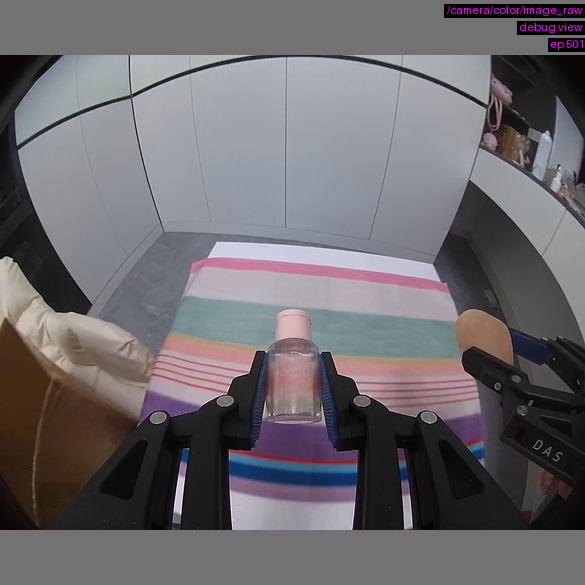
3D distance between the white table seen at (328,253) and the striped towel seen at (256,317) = 225 mm.
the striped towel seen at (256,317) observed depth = 372 mm.
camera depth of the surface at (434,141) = 642 mm.
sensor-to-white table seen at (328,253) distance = 484 mm.
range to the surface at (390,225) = 1057 mm.
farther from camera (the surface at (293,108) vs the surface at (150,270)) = The surface at (150,270).
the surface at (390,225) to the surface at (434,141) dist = 528 mm.
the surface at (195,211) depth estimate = 1215 mm.
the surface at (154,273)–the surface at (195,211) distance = 450 mm.
